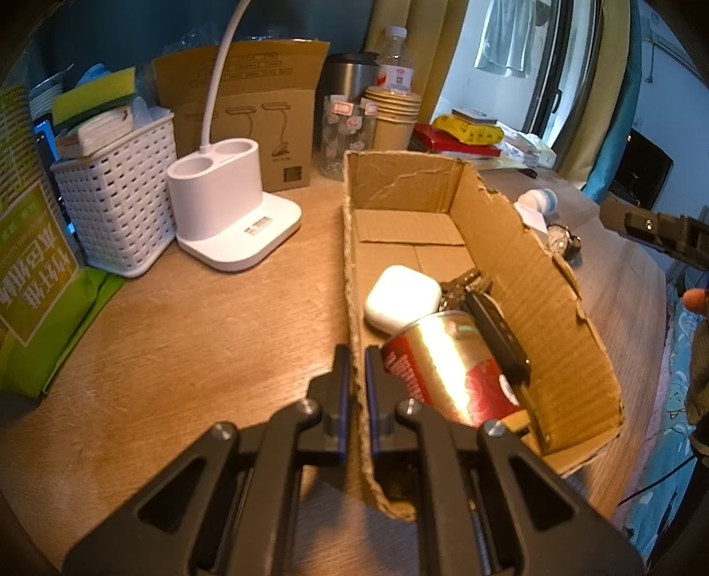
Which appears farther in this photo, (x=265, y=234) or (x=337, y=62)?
(x=337, y=62)

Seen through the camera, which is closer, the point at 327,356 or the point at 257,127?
the point at 327,356

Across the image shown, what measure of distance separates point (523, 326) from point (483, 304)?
40mm

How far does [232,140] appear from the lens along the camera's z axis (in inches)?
8.50

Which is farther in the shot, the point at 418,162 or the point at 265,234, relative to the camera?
the point at 418,162

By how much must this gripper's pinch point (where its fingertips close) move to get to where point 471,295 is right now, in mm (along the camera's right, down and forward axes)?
(75, -30, 28)

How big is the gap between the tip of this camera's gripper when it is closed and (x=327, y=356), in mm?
37

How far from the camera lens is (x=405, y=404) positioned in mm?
79

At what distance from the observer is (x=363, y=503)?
0.106 m

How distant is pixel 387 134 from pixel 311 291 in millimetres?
244

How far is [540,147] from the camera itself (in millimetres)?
503

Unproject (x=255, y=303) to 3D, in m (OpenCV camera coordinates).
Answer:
(-0.069, 0.012, 0.183)

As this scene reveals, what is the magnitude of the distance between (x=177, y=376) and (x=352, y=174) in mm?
223

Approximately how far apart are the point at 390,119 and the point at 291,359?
0.299 meters

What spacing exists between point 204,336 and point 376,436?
0.454 feet

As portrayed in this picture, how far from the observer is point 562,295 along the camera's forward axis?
0.409ft

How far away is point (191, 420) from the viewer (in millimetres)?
121

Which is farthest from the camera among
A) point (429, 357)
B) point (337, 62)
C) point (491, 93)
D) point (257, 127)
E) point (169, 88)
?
point (491, 93)

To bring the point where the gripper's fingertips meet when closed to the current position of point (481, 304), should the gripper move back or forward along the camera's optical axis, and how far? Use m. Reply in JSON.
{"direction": "forward", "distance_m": 0.023}

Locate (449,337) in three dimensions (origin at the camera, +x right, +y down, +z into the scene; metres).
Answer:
(0.041, 0.021, 0.108)

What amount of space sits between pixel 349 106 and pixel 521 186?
35.4 centimetres

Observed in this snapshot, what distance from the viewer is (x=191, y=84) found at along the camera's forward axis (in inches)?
6.18

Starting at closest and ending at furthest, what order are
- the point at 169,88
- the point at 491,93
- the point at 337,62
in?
the point at 169,88 < the point at 337,62 < the point at 491,93

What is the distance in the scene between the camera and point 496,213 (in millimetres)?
194

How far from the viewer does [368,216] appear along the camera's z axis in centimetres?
26.6

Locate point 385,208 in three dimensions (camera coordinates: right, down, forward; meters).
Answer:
(0.035, -0.082, 0.275)

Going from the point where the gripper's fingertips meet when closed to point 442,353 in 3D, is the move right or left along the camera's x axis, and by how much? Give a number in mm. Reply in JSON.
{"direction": "right", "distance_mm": 37}
